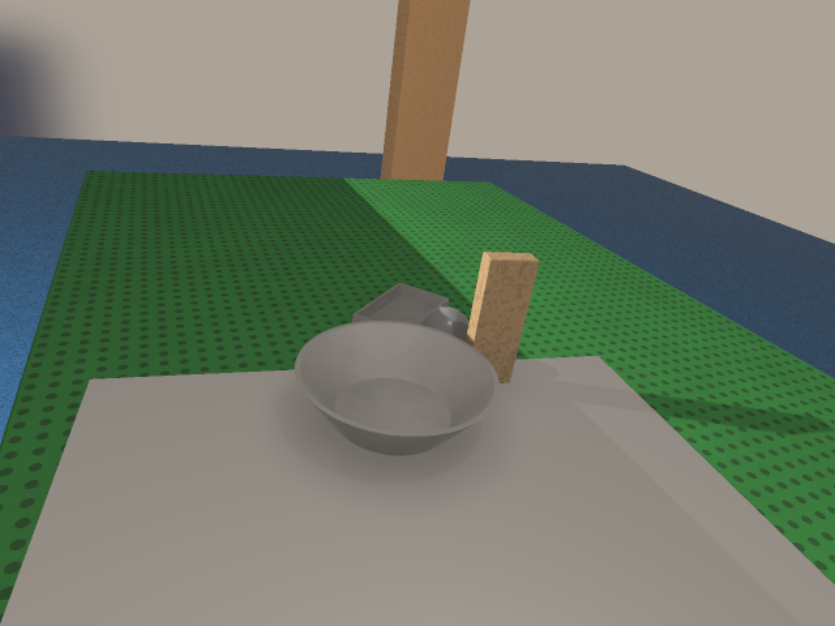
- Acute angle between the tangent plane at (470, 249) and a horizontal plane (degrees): 0
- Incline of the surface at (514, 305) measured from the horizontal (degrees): 90
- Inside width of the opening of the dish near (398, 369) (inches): 4.9
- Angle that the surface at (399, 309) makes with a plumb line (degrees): 90
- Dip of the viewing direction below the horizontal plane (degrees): 27
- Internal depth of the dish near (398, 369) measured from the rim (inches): 1.3
